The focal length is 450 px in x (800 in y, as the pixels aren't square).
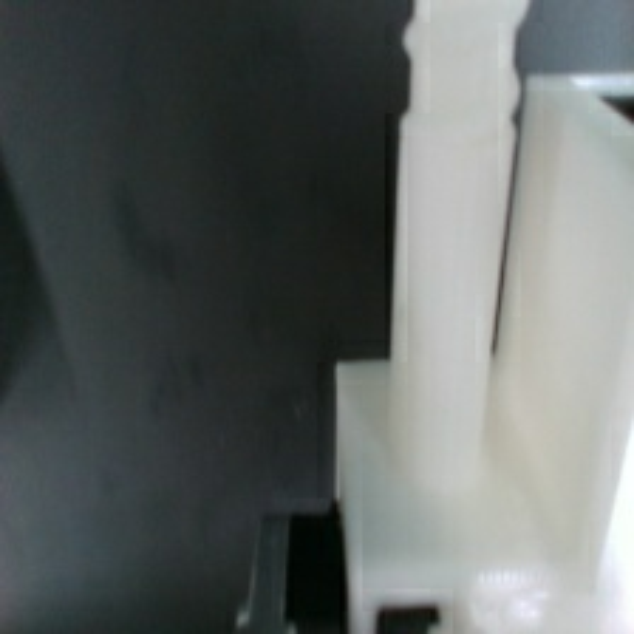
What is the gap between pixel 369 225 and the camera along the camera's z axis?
140 mm

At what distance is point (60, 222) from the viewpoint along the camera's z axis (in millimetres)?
141

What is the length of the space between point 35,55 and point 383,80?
10.0 cm

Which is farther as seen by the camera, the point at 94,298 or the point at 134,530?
the point at 134,530

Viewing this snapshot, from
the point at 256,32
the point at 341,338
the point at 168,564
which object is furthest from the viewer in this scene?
the point at 168,564

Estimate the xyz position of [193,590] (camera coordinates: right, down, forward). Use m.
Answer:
(-0.050, 0.061, 0.174)

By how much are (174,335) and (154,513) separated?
0.04 metres

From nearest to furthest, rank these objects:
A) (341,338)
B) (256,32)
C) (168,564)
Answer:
(256,32) < (341,338) < (168,564)

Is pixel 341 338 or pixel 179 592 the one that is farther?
pixel 179 592

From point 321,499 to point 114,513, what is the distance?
77 millimetres

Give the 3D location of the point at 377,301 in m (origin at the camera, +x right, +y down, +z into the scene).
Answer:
(0.018, -0.002, 0.146)

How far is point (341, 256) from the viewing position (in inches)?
5.61

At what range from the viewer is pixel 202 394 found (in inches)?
6.08

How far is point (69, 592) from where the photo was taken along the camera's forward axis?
0.573ft

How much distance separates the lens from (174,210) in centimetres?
14.0

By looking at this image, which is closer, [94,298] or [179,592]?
[94,298]

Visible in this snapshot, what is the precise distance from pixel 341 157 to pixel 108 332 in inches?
3.29

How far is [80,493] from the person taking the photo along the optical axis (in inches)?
6.46

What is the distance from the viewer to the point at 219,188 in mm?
138

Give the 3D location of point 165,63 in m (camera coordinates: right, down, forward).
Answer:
(-0.045, -0.040, 0.129)

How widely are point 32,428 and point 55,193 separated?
0.05 metres

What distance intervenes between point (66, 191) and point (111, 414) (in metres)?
0.04

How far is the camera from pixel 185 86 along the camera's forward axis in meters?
0.13
